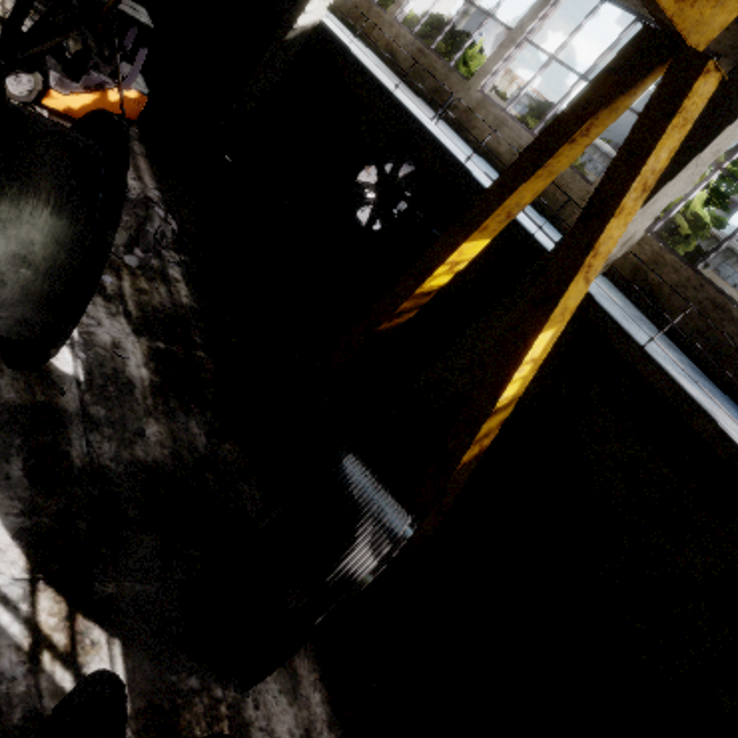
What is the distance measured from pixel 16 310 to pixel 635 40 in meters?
5.87

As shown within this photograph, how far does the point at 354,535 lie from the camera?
17.4ft

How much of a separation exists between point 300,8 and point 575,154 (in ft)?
29.6

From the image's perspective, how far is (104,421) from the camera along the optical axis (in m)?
6.88

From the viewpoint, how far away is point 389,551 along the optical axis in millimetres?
5359

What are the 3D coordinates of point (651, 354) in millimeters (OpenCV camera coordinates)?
(3107, -240, 7735)

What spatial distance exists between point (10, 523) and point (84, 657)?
1.27 metres

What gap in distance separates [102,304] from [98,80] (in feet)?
17.1

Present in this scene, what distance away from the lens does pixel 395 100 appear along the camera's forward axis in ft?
37.2

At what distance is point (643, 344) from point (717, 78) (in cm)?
312

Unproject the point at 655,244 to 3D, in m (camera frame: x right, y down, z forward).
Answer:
(4.35, -2.01, 10.40)

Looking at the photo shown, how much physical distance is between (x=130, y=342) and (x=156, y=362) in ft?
1.41

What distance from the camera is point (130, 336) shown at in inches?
321

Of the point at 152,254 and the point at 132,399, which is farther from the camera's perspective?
the point at 152,254

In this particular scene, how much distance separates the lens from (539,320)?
22.0ft

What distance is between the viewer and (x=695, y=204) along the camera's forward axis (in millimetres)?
26305

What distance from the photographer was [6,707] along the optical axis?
456 cm

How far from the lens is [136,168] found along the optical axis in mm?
11570

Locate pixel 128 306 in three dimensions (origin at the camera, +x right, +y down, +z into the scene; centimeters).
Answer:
(-338, -90, 854)
